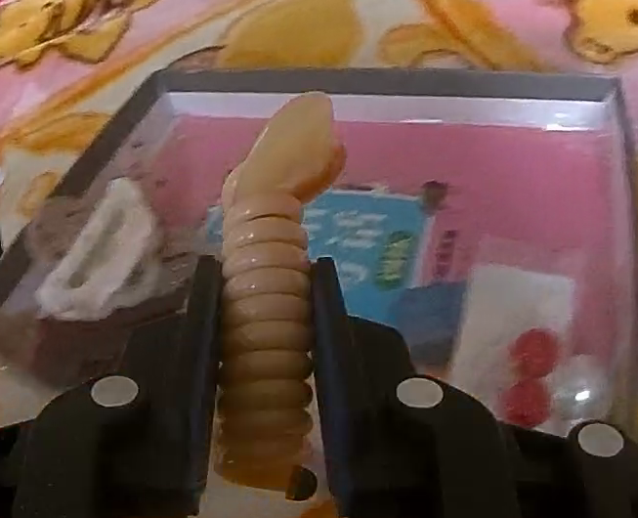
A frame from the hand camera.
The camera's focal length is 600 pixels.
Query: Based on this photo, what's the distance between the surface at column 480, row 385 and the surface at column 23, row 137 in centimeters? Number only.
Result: 39.8
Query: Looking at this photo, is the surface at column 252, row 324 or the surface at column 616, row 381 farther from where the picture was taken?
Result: surface at column 616, row 381
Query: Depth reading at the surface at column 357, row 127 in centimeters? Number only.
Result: 36.1
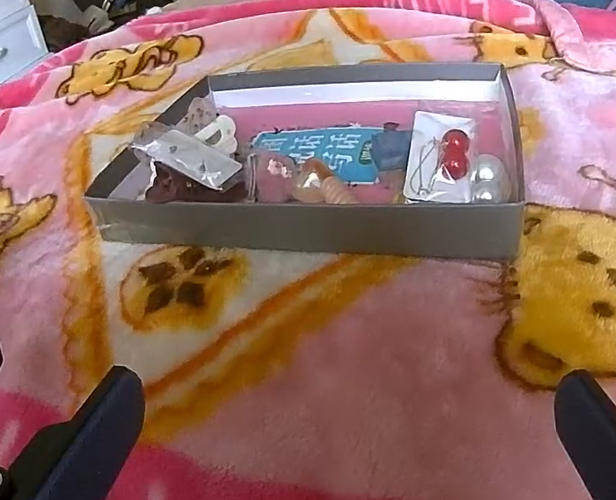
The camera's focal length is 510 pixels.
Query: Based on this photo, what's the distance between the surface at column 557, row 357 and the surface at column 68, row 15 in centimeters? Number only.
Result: 248.6
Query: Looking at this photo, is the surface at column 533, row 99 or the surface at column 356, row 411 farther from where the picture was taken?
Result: surface at column 533, row 99
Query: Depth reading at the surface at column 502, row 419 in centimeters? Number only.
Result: 20.0
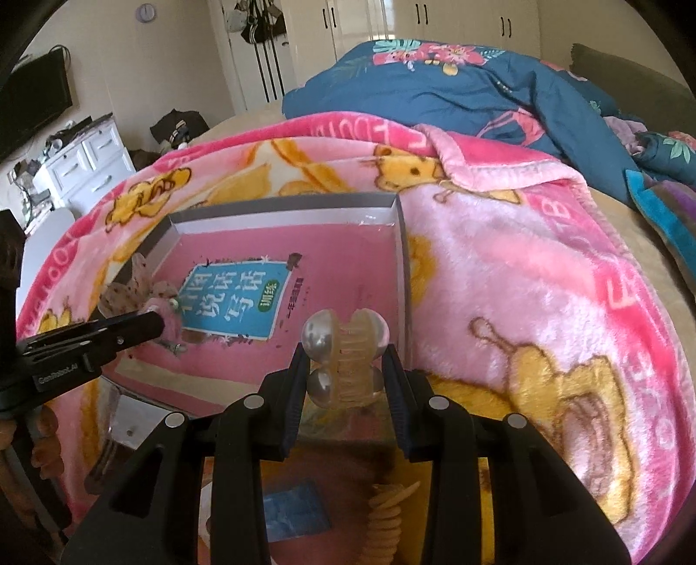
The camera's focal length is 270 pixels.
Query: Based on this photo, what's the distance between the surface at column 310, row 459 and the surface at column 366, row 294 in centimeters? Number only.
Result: 13.2
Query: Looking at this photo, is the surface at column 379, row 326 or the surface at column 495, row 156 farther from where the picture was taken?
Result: surface at column 495, row 156
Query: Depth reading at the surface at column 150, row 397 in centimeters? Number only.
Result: 16.0
